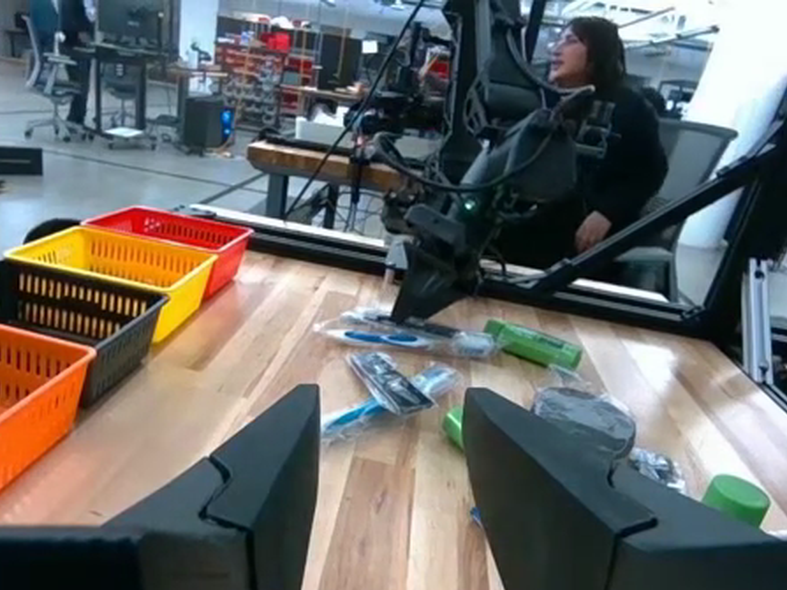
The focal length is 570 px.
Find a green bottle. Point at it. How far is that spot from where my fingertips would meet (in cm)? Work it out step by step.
Where the fingertips would meet: pixel (396, 422), depth ~ 11.0 cm
Green bottle: pixel (529, 344), depth ~ 56.9 cm
Ahead = object depth - fingertip depth = 56.9 - 11.0 = 45.9 cm
Right of the fingertips ~ 17.5 cm
Down from the fingertips ~ 0.2 cm
Distance = sqrt(ahead**2 + right**2 + down**2) = sqrt(45.9**2 + 17.5**2 + 0.2**2) = 49.1 cm
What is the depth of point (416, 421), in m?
0.44
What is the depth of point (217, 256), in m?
0.56
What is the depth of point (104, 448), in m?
0.36
